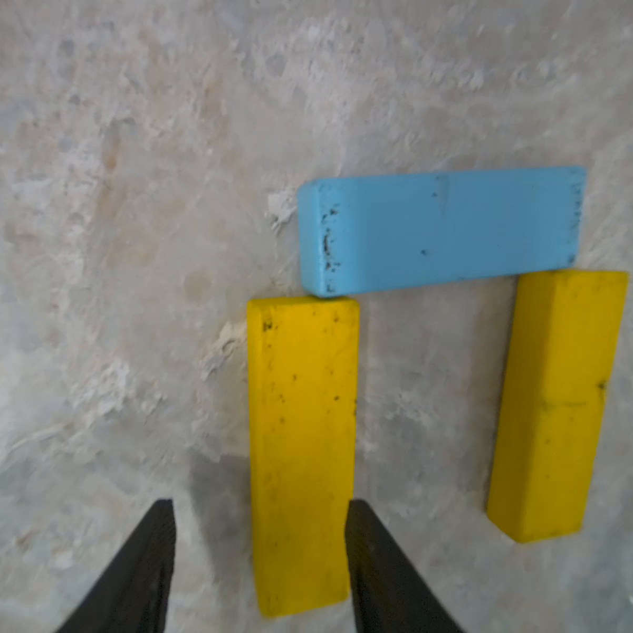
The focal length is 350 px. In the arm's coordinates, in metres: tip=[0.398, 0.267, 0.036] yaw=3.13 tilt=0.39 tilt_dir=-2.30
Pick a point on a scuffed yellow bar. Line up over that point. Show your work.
Scuffed yellow bar: at (301, 427)
Going straight down, the gripper lands at: (262, 505)
Gap right in the image: about 0.011 m
Gap up in the image: about 0.021 m
Image right, in the arm's axes = (cos(yaw), sin(yaw)) = (cos(3.13), sin(3.13)) = (-1.000, 0.012)
Image up, in the arm's axes = (-sin(yaw), cos(yaw)) = (-0.012, -1.000)
Move = gap right * image right + gap up * image up = 0.011 * (-1.000, 0.012) + 0.021 * (-0.012, -1.000) = (-0.011, -0.021) m
Target = tip + move = (0.398, 0.267) + (-0.011, -0.021) = (0.387, 0.246) m
Length of the move = sqrt((-0.011)^2 + (-0.021)^2) = 0.024 m
Lined up already (within 0.02 m)? 0.024 >= 0.02, so no
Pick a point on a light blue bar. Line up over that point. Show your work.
Light blue bar: at (443, 231)
Going straight down, the gripper lands at: (262, 505)
Gap right in the image: about 0.051 m
Gap up in the image: about 0.072 m
Image right, in the arm's axes = (cos(yaw), sin(yaw)) = (cos(3.13), sin(3.13)) = (-1.000, 0.012)
Image up, in the arm's axes = (-sin(yaw), cos(yaw)) = (-0.012, -1.000)
Move = gap right * image right + gap up * image up = 0.051 * (-1.000, 0.012) + 0.072 * (-0.012, -1.000) = (-0.052, -0.071) m
Target = tip + move = (0.398, 0.267) + (-0.052, -0.071) = (0.346, 0.196) m
Length of the move = sqrt((-0.052)^2 + (-0.071)^2) = 0.088 m
Lined up already (within 0.02 m)? 0.088 >= 0.02, so no
